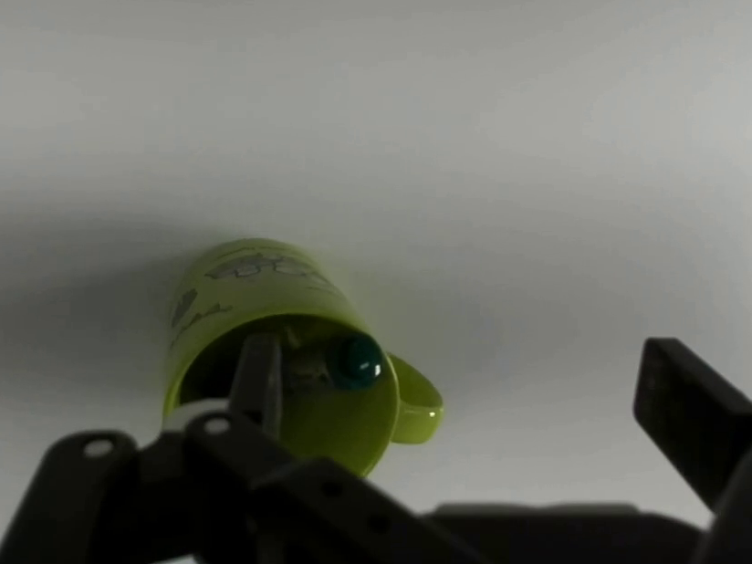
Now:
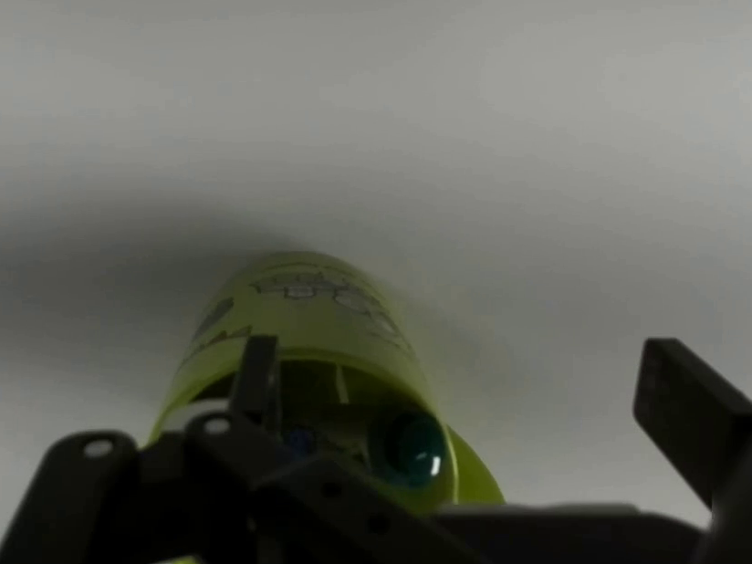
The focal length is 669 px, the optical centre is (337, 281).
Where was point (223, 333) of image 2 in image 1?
[197, 315]
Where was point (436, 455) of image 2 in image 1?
[376, 363]
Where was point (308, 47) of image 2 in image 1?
[205, 75]
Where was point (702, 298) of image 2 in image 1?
[556, 205]
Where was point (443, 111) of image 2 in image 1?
[324, 104]
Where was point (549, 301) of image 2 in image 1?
[442, 234]
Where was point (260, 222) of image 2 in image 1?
[198, 224]
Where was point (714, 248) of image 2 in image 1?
[555, 164]
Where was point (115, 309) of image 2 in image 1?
[94, 324]
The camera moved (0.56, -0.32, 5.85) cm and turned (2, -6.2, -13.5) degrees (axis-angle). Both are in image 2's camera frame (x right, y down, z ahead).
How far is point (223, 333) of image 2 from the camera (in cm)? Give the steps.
Same point in image 1: (197, 315)
Lens distortion: small
With the camera's turn undone = (197, 315) rotated by (-2, 6.2, 13.5) degrees = (264, 313)
Parallax in x = 264 - 223 = 41 px
Pixels from centre = 264 - 337 = -73 px
Depth = (focal length * move right - pixels from centre * move ahead) / parallax = (669 * 0.56 - (-73) * 5.85) / 41 = (374.64 - (-427.05)) / 41 = 801.69 / 41 = 19.6 cm
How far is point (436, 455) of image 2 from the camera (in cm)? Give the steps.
Same point in image 1: (376, 363)
Lens distortion: small
With the camera's turn undone = (376, 363) rotated by (-2, 6.2, 13.5) degrees = (426, 403)
Parallax in y = 403 - 455 = -52 px
Pixels from centre = 403 - 281 = 122 px
Depth = (focal length * move down - pixels from centre * move ahead) / parallax = (669 * (-0.32) - 122 * 5.85) / (-52) = (-214.08 - 713.7) / (-52) = -927.78 / (-52) = 17.8 cm
